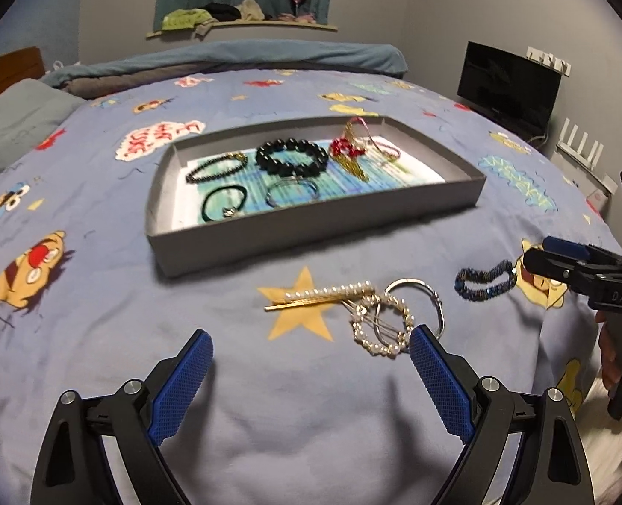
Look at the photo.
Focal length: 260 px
**Estimate the camera's range to point (454, 169). No need to be exact. Spell it out.**
twenty-five centimetres

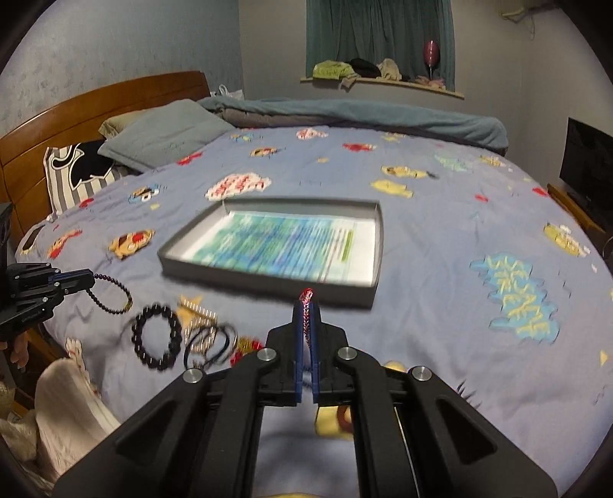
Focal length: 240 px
**Estimate the camera's range to point (344, 170). No need to be exact. Spell it out.**
fifty-eight centimetres

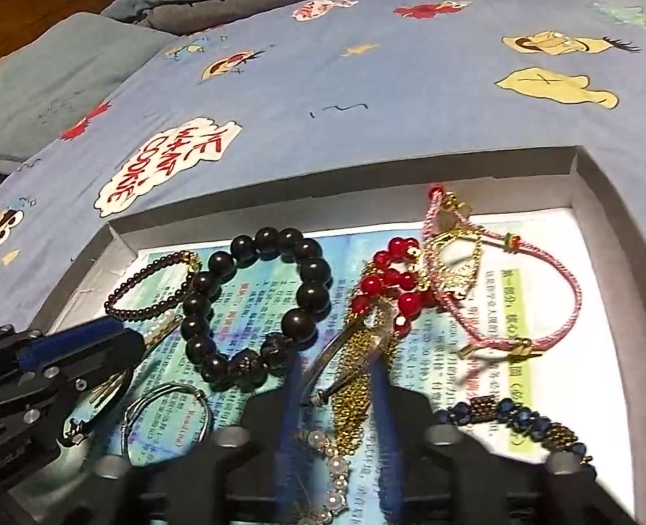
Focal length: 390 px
**Estimate the camera's range to point (314, 3). No need to be exact. Spell it out.**
seventy-three centimetres

